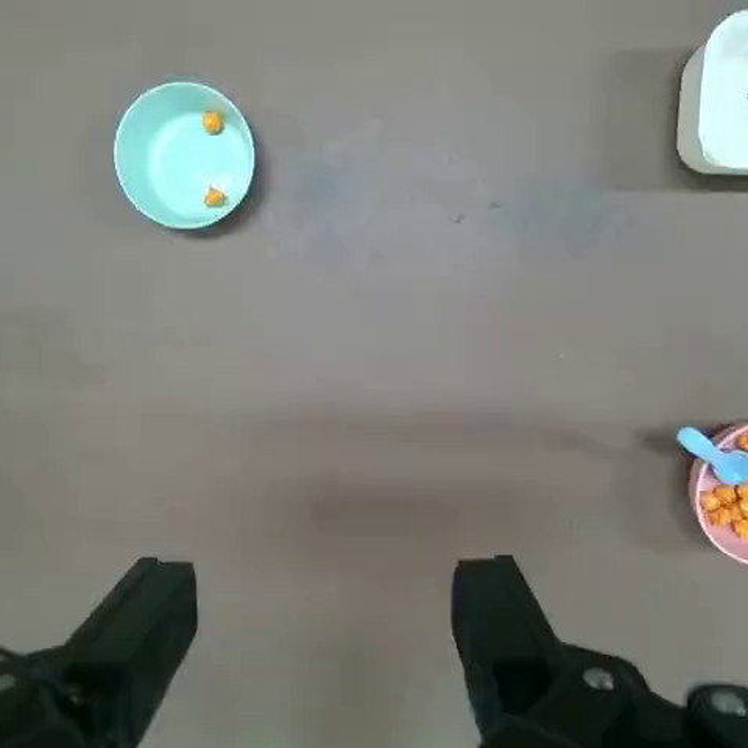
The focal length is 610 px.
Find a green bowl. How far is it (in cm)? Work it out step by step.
Location: (167, 159)
Opposite edges: (184, 81), (184, 228)
Span in the image = 228 − 81 = 147 px
Actual span ≈ 12.0 cm
Distance = focal length × actual span ÷ span in the image = 610 × 12.0 ÷ 147 = 49.8 cm
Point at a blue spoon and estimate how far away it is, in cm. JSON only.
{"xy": [734, 466], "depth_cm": 55.3}
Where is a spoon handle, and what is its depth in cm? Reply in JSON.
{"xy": [691, 437], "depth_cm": 48.6}
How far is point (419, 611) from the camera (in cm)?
60.5
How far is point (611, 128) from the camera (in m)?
0.534
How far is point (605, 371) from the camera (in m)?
0.566
